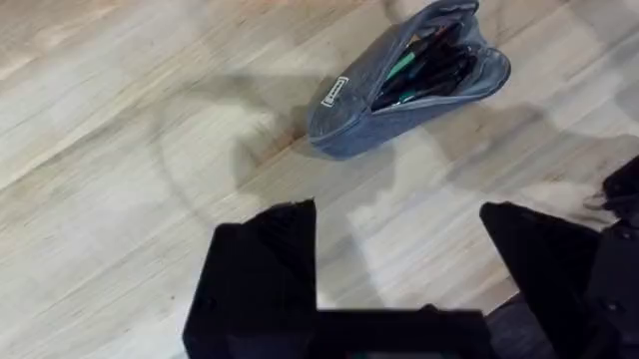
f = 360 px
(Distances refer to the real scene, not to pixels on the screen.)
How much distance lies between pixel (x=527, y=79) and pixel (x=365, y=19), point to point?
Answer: About 22.9 cm.
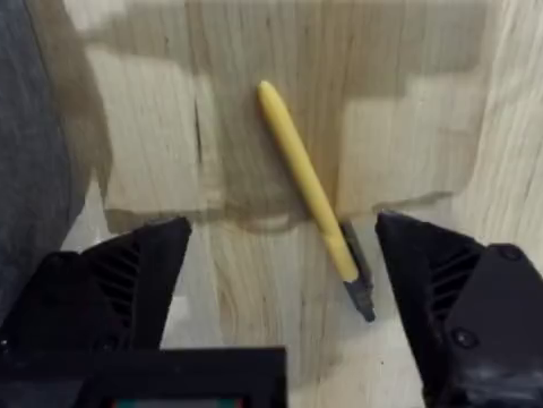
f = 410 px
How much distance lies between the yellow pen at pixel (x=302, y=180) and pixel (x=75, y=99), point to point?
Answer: About 10.6 cm.
